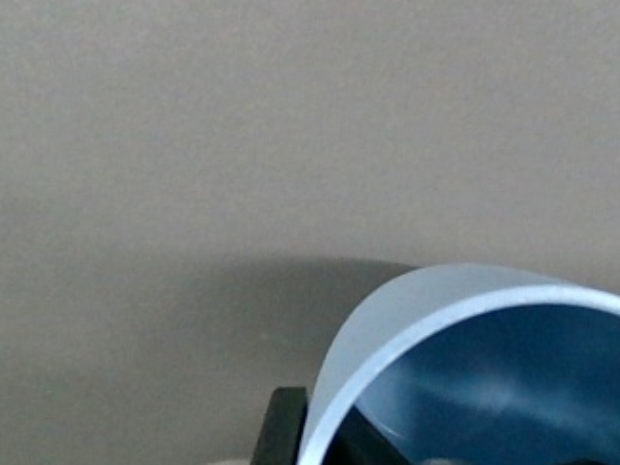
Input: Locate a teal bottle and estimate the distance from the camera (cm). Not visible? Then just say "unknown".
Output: unknown
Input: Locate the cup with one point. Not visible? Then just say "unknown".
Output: (x=527, y=454)
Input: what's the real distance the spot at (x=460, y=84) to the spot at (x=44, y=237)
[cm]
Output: Just about 12.4cm.
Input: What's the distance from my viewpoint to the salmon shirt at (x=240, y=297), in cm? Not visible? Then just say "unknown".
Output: unknown
